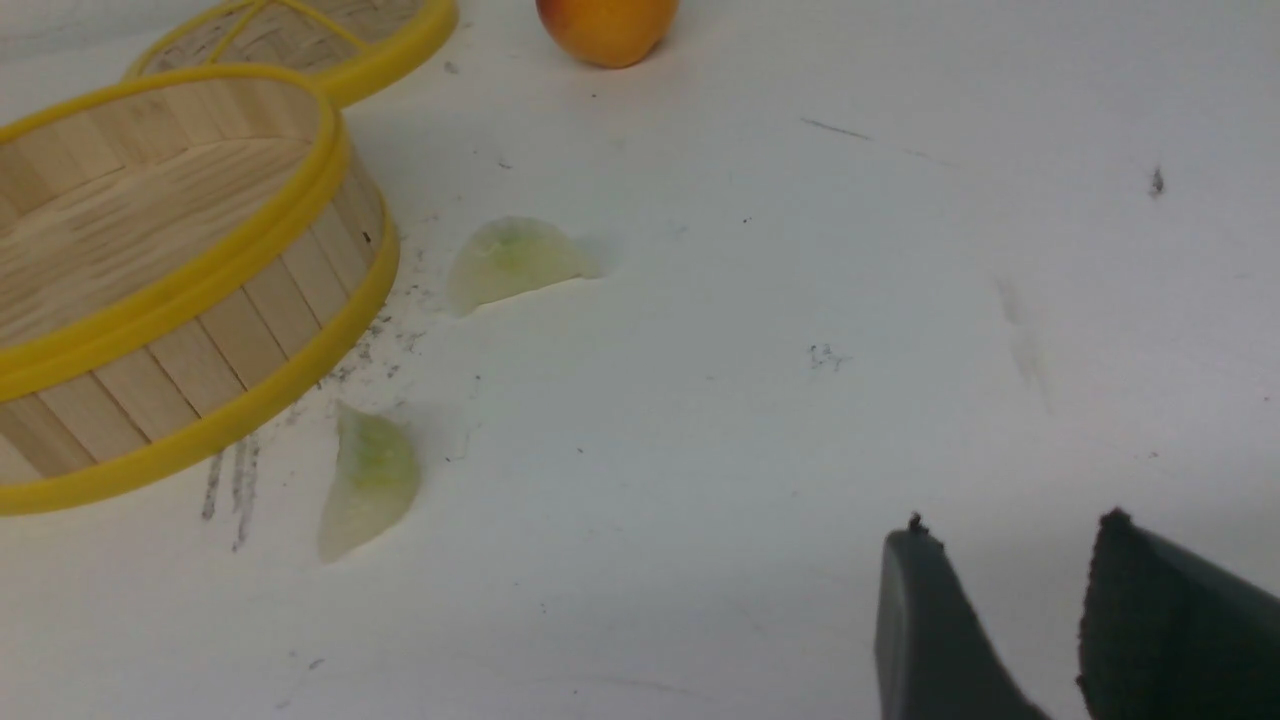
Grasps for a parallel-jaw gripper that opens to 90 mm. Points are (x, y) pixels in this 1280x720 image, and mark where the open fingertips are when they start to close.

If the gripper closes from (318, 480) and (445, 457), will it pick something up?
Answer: Yes

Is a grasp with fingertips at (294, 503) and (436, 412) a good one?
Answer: Yes

